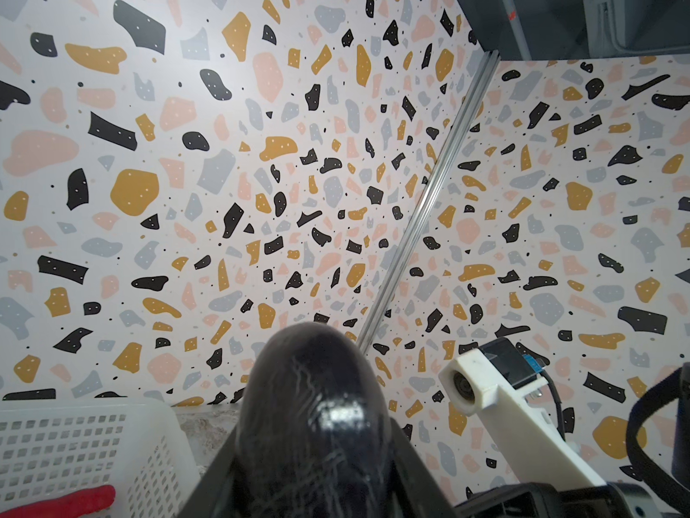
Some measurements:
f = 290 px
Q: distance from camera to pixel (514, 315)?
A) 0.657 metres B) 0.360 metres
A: A)
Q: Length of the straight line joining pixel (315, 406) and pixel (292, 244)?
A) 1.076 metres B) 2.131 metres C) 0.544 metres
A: C)
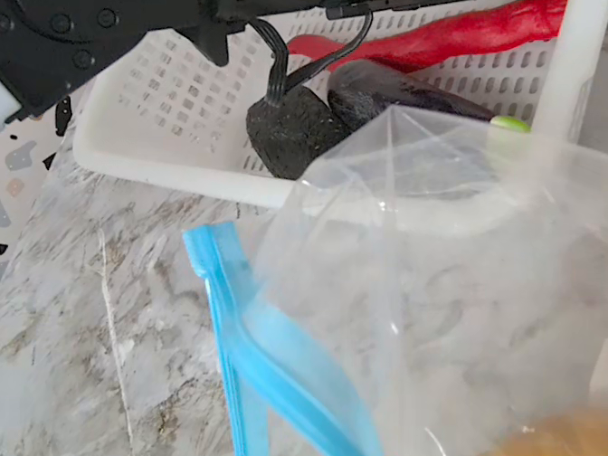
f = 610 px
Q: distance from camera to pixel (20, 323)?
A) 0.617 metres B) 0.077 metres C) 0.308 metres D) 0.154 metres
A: A)
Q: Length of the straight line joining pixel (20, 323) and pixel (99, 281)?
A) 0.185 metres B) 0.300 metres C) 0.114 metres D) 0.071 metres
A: C)
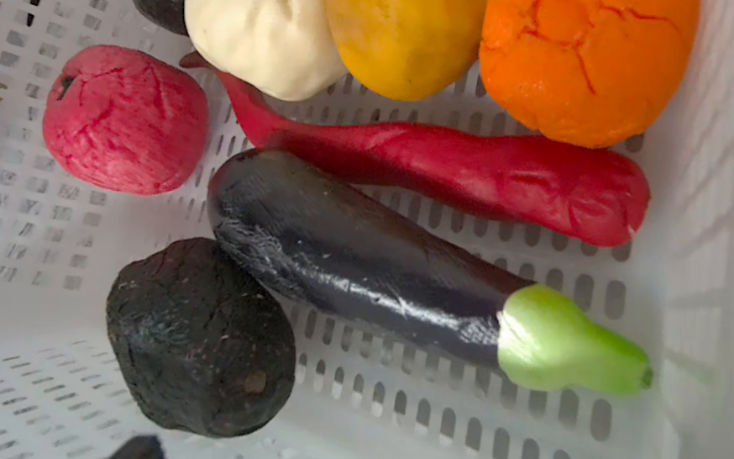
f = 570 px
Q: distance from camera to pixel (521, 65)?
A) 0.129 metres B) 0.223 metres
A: A)
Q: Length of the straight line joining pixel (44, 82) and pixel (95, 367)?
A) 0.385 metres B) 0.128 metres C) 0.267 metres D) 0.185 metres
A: B)
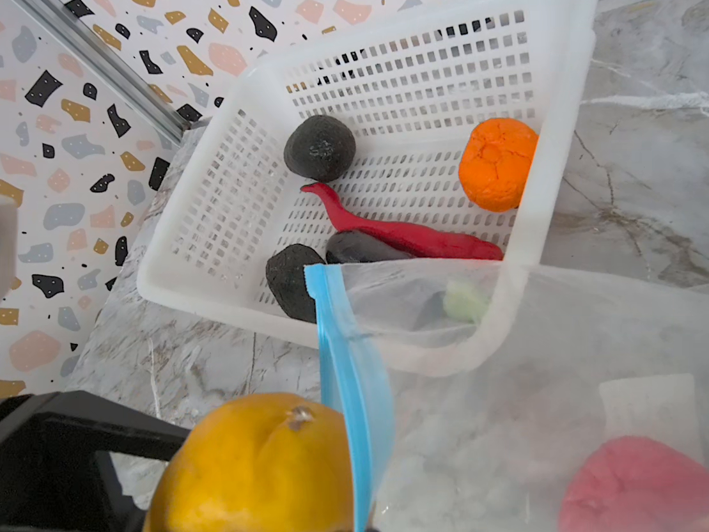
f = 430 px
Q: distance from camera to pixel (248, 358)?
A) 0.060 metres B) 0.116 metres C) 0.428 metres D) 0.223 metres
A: C)
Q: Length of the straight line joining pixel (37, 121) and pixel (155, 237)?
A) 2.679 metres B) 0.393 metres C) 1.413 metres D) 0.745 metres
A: B)
